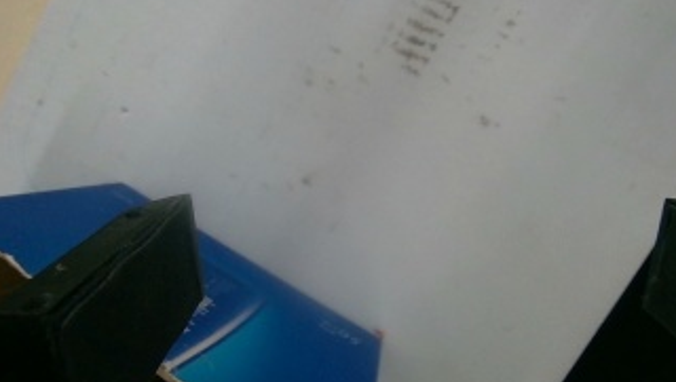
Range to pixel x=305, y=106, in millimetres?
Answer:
About 356 millimetres.
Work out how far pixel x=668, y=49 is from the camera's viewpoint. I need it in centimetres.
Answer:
31.6 centimetres.
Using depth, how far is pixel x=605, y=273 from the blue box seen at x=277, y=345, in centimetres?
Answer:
About 25.3 centimetres.
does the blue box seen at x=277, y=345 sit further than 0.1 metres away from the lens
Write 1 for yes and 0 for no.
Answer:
1
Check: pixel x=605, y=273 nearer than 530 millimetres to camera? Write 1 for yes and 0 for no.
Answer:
1
